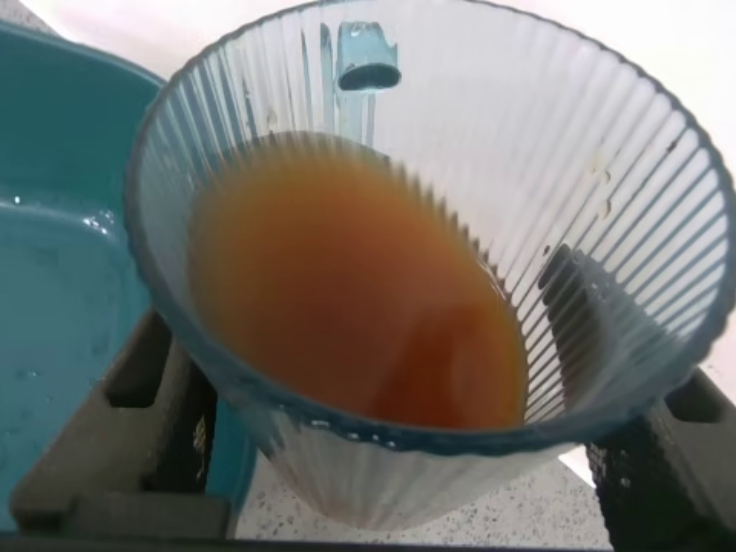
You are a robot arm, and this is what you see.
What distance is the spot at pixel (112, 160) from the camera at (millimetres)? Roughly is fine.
That's 222mm.

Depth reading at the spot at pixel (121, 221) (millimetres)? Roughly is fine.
Its depth is about 247mm.

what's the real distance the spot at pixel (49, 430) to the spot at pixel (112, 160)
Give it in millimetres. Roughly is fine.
About 121mm.

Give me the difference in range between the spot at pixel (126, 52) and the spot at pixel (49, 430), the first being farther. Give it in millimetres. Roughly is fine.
76mm farther.

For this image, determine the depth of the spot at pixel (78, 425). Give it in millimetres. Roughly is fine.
It's about 72mm away.

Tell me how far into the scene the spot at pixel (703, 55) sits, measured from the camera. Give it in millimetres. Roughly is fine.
The camera is 243mm from the spot at pixel (703, 55).

